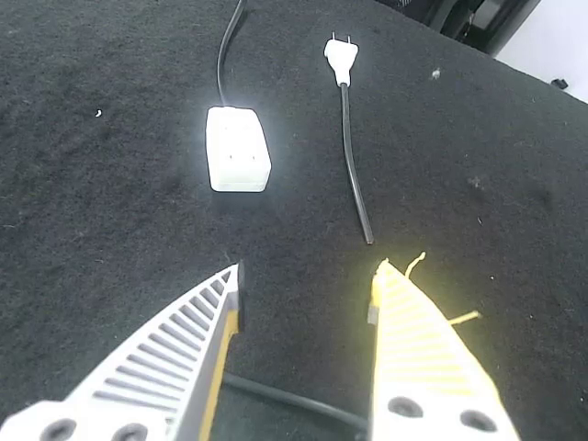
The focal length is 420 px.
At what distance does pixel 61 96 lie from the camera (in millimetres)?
232

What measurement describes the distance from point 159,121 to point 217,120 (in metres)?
0.04

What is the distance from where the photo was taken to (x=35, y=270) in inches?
6.98

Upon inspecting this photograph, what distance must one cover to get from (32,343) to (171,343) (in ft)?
0.32

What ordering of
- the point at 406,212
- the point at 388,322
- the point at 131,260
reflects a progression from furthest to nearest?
1. the point at 406,212
2. the point at 131,260
3. the point at 388,322

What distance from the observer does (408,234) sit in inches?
9.61

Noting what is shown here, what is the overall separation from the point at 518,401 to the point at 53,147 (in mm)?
263

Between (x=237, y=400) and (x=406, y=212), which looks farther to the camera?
(x=406, y=212)

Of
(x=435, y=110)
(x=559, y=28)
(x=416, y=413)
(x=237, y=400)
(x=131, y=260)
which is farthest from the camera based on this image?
(x=559, y=28)

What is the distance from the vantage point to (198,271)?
0.20m

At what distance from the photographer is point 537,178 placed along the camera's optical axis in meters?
0.31

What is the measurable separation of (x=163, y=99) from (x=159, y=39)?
0.194 feet

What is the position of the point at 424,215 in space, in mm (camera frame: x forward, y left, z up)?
(256, -86, 0)

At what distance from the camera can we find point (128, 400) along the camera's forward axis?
82mm

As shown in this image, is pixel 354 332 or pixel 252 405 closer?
pixel 252 405

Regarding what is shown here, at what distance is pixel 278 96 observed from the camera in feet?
0.93

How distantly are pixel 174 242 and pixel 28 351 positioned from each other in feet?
0.24

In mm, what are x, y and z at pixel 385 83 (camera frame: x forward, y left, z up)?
(325, -80, 102)

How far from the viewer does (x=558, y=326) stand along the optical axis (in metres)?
0.24

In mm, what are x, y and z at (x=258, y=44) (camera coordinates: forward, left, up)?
(309, 18, 125)

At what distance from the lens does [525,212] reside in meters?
0.28

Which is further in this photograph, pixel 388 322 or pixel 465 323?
pixel 465 323

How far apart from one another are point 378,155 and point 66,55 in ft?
0.66
